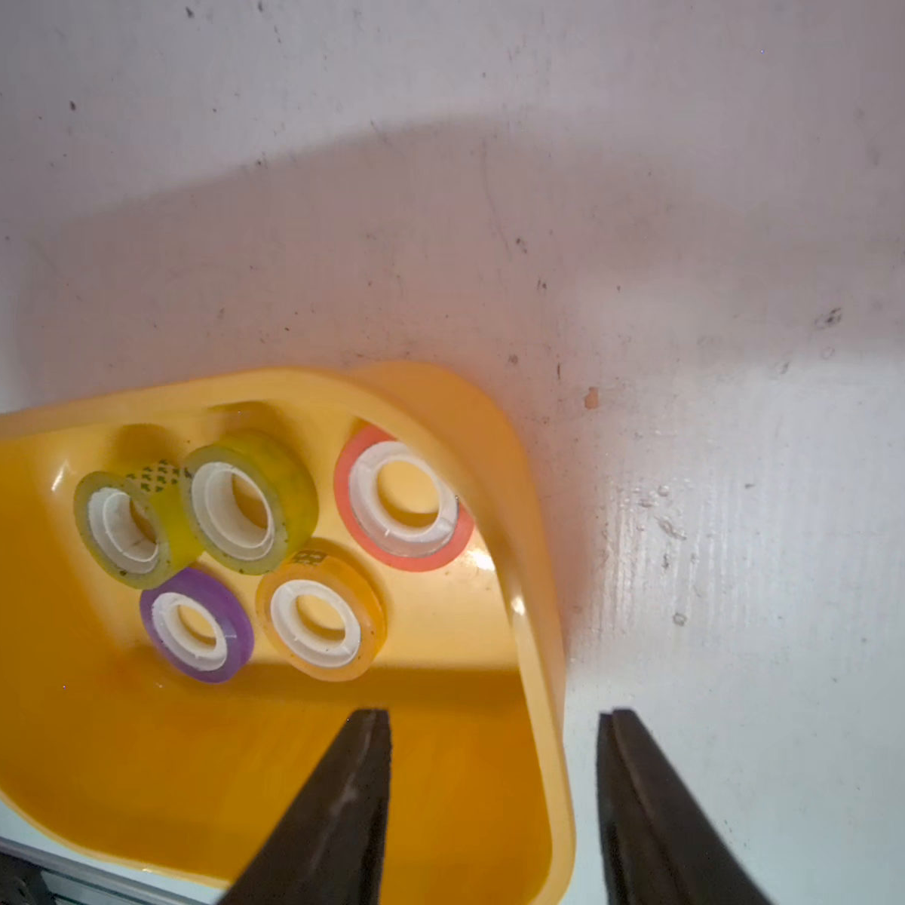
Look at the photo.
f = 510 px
- the tape rolls at column 298, row 489 left or right of hand: left
- forward TCP travel left to the tape rolls at column 298, row 489: 9 centimetres
